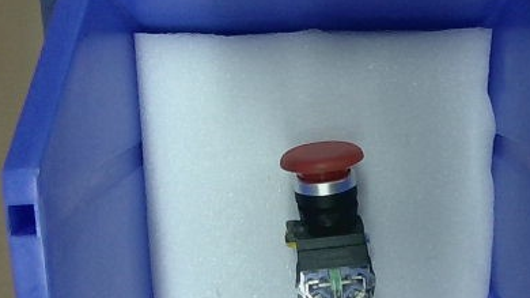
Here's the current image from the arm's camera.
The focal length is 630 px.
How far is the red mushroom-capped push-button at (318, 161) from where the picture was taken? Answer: 280 mm
